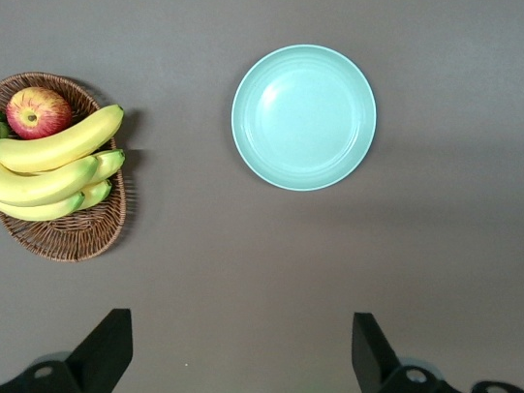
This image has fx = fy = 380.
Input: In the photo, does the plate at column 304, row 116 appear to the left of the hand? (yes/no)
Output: No.
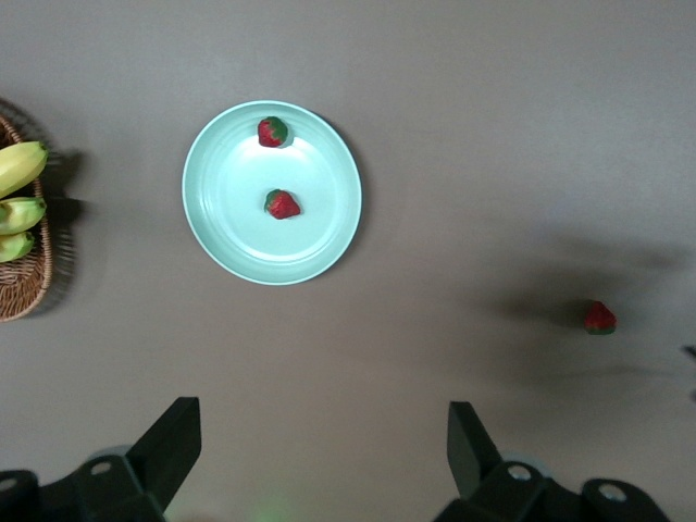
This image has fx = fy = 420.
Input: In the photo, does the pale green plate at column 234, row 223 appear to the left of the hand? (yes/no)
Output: Yes.
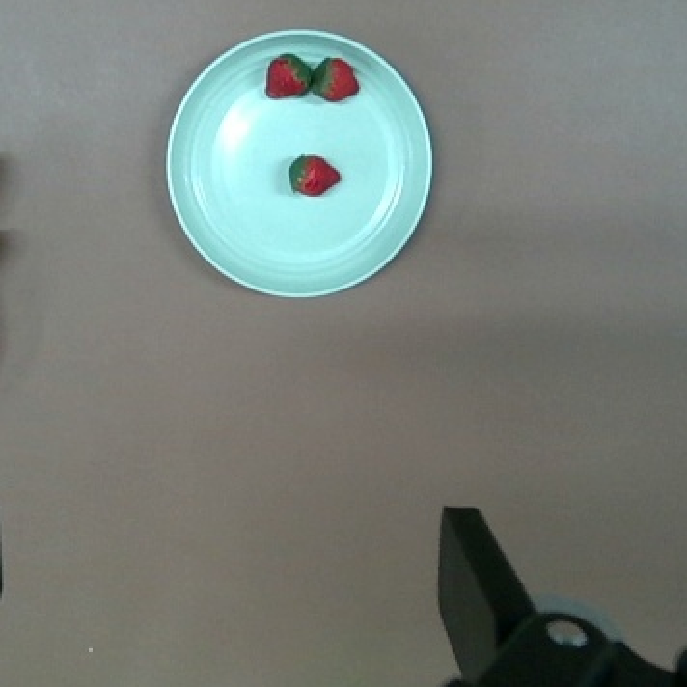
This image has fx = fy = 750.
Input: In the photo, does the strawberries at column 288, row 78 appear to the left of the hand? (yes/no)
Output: No.
